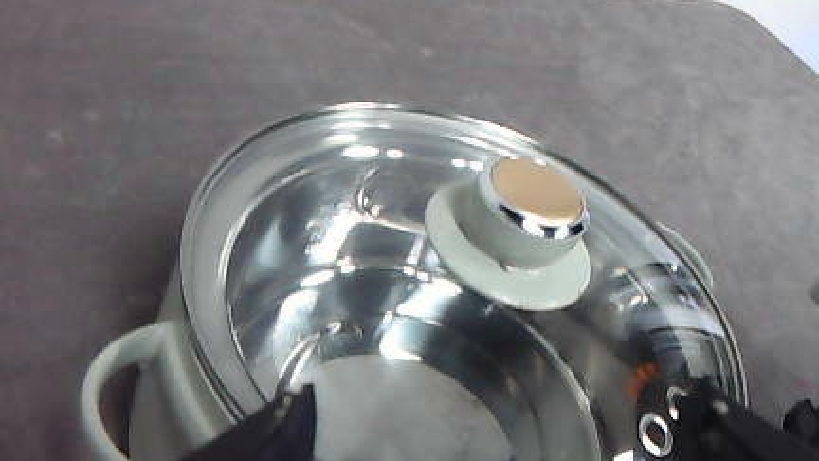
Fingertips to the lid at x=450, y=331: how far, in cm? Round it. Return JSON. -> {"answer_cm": 32}
